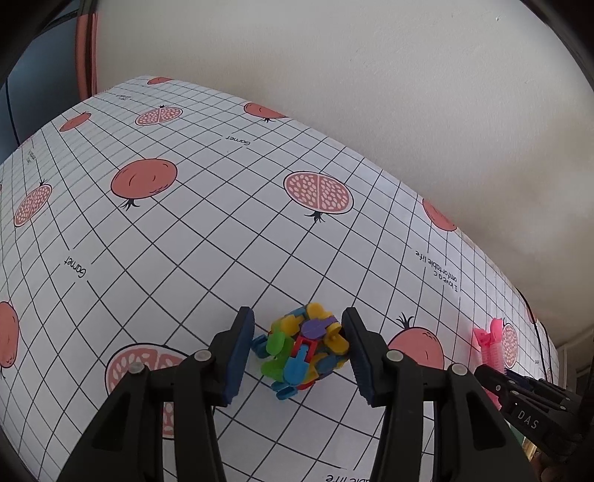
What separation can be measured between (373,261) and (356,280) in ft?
0.09

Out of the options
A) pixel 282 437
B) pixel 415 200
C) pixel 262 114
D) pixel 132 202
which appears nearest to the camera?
pixel 282 437

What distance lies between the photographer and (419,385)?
5.6cm

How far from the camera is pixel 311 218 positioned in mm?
198

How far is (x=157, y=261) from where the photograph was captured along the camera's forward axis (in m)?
0.14

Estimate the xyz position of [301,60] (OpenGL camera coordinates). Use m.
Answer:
(0.011, 0.329, -0.281)

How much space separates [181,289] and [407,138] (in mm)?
364

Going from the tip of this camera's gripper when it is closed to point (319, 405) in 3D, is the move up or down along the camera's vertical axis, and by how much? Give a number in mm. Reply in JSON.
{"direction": "down", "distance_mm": 59}

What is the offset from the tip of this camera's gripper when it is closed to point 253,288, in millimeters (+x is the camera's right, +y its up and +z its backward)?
(-27, 12, -20)

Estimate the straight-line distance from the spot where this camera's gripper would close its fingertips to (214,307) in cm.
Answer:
5.2

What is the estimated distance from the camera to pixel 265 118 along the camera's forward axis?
0.918 ft

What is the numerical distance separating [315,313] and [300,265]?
0.07m

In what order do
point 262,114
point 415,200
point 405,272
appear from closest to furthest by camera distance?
1. point 405,272
2. point 415,200
3. point 262,114

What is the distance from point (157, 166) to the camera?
187 mm

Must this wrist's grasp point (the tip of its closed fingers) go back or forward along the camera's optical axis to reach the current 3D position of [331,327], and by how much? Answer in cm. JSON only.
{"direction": "back", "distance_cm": 3.2}

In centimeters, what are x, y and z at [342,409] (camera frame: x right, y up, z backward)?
(3.0, -9.9, -12.0)

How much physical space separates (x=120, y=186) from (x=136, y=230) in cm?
6.4

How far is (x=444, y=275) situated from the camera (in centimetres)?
20.8

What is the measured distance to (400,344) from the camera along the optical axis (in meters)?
0.15

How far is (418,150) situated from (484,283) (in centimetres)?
22.5

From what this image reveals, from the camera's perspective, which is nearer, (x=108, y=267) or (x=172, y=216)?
(x=108, y=267)

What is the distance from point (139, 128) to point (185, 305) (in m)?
0.26

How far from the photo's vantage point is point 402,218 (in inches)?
9.29

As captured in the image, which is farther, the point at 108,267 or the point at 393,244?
the point at 393,244

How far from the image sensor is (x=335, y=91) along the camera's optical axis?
11.78 inches

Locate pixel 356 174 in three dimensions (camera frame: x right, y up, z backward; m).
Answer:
(0.075, 0.098, -0.258)

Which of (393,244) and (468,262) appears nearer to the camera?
(393,244)
